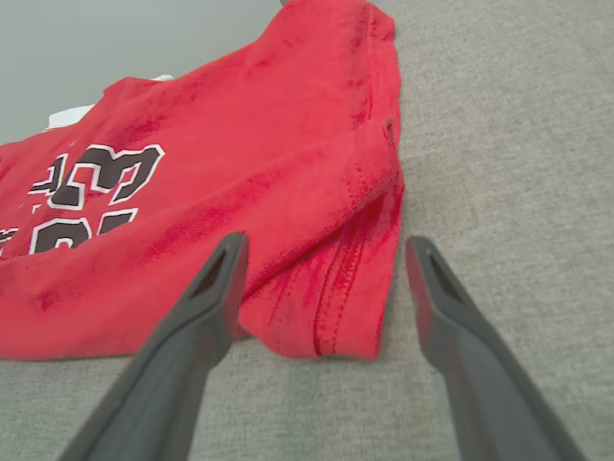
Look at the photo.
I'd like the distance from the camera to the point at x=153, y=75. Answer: 0.657 m.
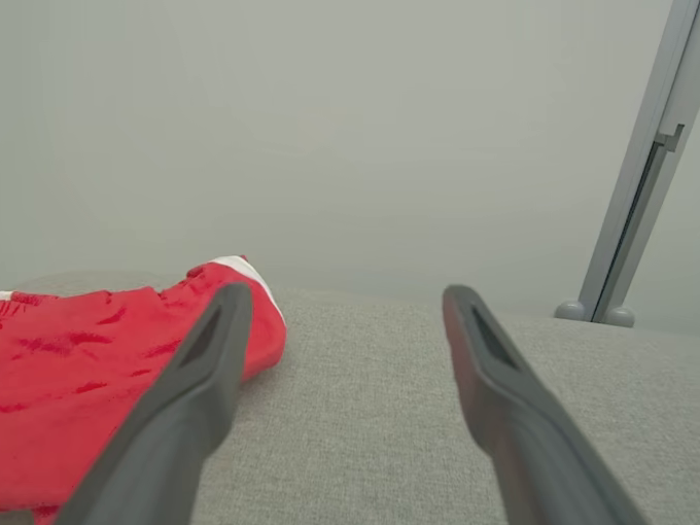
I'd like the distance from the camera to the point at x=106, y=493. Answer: 0.062 m.
